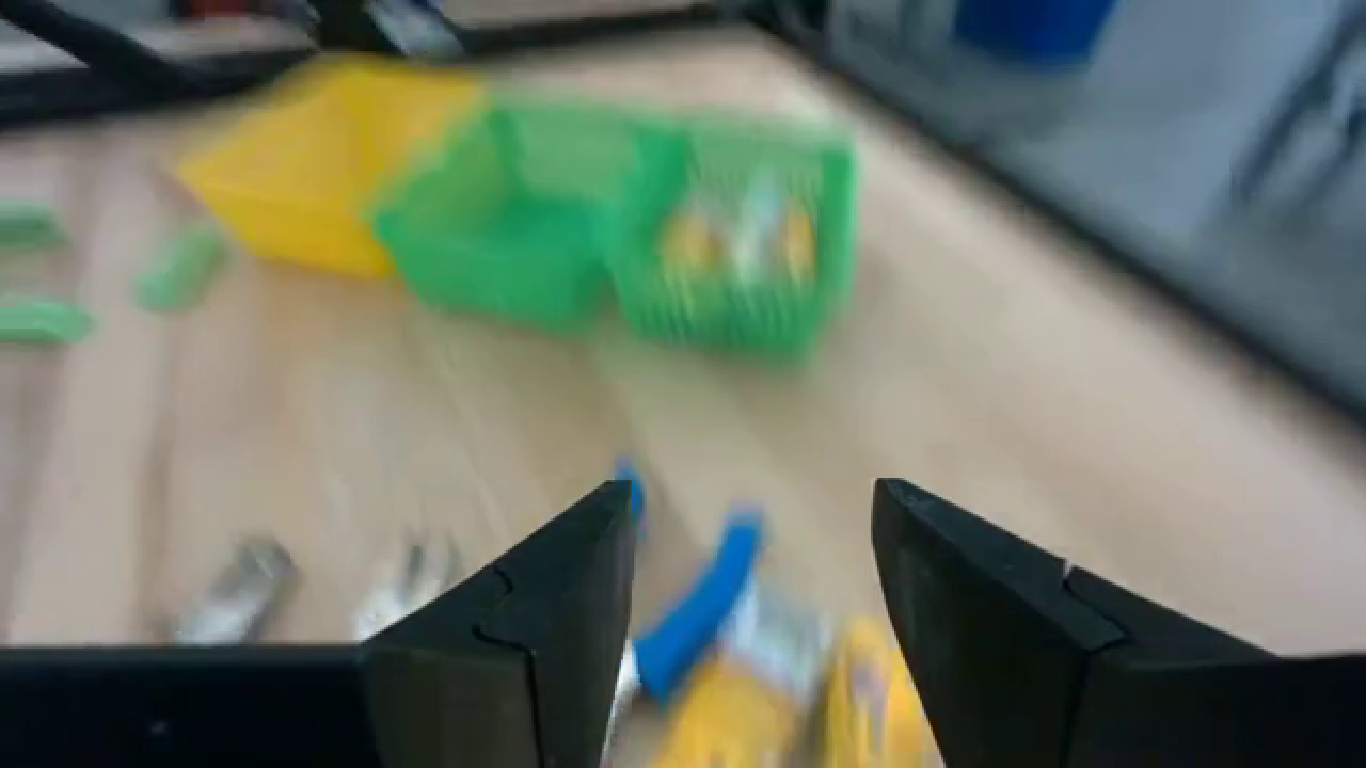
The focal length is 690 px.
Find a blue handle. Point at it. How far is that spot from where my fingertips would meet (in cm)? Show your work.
Where the fingertips would meet: pixel (754, 507), depth: about 10.9 cm
Blue handle: pixel (671, 647), depth: about 22.2 cm
Forward = object depth - fingertip depth = 22.2 - 10.9 = 11.3 cm
Right of the fingertips: about -1.6 cm
Down from the fingertips: about 6.4 cm
Straight-line distance = sqrt(forward^2 + right^2 + down^2) = sqrt(11.3^2 + (-1.6)^2 + 6.4^2) = 13.1 cm
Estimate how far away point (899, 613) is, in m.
0.095
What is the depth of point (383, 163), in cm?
47.8
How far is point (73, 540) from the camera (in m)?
0.265
